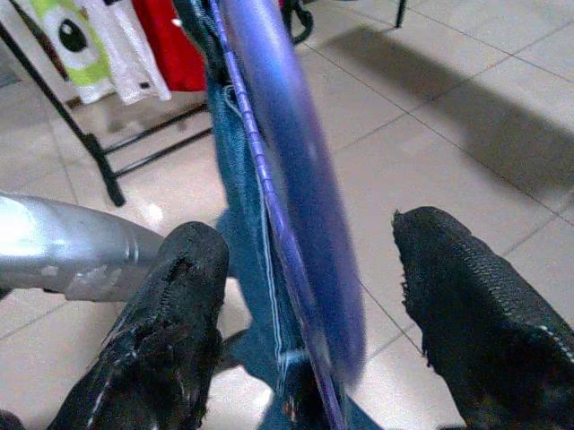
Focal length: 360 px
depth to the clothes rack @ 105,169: 117 cm.
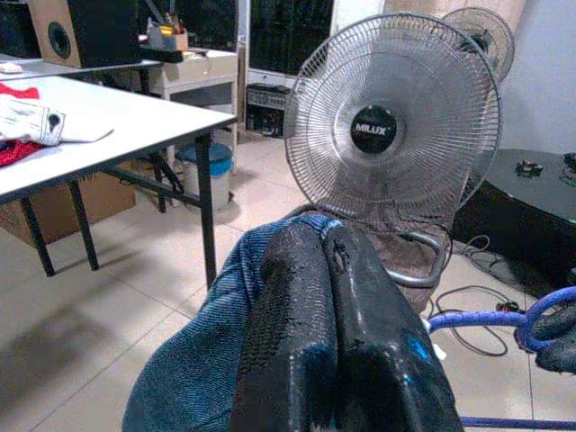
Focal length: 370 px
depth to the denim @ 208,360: 10 cm.
